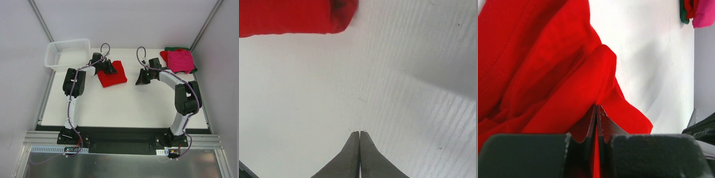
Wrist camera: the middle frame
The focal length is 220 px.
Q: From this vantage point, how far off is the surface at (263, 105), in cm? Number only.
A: 33.9
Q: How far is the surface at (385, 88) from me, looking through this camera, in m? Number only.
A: 0.208
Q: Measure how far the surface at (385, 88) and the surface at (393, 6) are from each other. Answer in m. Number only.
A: 0.070
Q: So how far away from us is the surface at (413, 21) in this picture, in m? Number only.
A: 0.174
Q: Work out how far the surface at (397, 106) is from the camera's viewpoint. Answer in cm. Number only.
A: 20.7
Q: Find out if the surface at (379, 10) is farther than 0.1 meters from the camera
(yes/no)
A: yes
